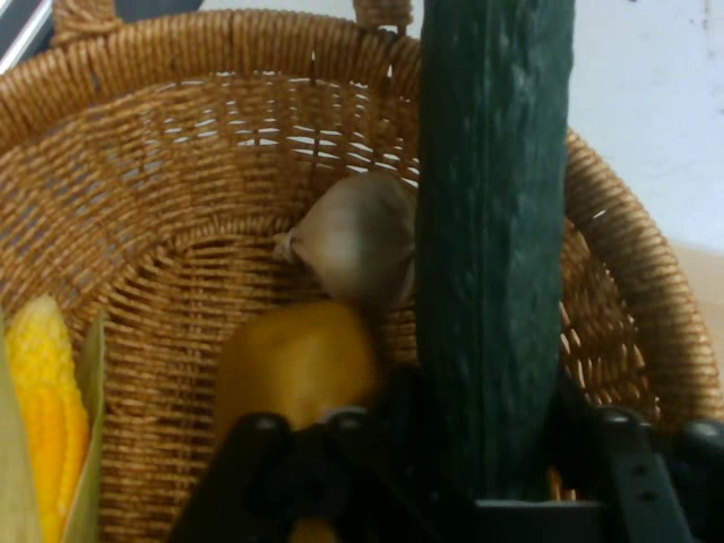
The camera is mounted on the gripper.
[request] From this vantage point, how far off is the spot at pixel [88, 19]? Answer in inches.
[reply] 8.4 inches
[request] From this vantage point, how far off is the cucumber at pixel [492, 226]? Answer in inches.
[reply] 5.7 inches
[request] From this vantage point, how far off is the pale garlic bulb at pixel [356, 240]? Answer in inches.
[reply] 8.9 inches
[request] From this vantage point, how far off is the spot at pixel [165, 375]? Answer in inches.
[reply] 10.0 inches
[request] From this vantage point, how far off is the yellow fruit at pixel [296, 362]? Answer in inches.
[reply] 8.0 inches
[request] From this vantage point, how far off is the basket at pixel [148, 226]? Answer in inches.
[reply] 10.5 inches
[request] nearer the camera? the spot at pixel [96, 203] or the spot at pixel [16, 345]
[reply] The spot at pixel [16, 345]
